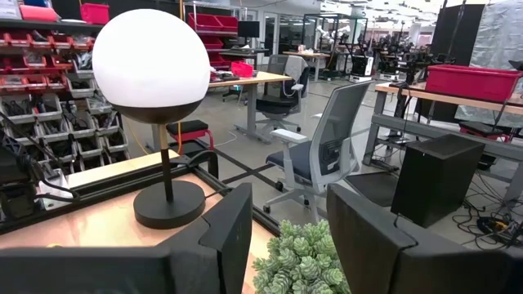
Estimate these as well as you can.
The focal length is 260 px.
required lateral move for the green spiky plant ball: Right.
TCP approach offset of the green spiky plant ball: 5 inches.
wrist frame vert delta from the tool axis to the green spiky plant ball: Down 7 inches.
